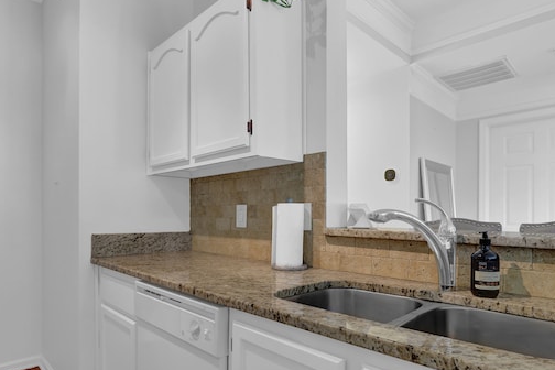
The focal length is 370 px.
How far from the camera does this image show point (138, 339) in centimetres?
156

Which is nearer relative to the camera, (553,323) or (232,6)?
(553,323)

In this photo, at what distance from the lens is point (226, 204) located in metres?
2.22

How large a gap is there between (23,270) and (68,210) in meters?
0.86

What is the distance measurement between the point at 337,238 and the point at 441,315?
0.57 m

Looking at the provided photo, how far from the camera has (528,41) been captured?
116 inches

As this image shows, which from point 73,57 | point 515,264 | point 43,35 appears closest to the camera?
point 515,264

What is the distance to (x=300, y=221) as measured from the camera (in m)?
1.65

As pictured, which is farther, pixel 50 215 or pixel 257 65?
pixel 50 215

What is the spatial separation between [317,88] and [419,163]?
1842mm

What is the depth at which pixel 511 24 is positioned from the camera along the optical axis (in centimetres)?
272

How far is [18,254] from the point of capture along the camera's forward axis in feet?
8.15

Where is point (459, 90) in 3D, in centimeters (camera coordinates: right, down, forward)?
(173, -89, 365)

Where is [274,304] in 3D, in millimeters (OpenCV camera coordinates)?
(-9, 339, 1025)

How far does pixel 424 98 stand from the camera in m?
3.41

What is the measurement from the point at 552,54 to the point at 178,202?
318cm

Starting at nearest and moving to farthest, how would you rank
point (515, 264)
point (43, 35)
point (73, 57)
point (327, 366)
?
1. point (327, 366)
2. point (515, 264)
3. point (73, 57)
4. point (43, 35)

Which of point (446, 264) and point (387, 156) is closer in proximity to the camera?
point (446, 264)

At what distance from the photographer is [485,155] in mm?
3538

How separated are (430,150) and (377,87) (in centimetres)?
77

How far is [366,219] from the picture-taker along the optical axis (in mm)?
1669

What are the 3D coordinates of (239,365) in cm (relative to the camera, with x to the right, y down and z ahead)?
(-12, 55, 109)

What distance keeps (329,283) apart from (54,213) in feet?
6.25
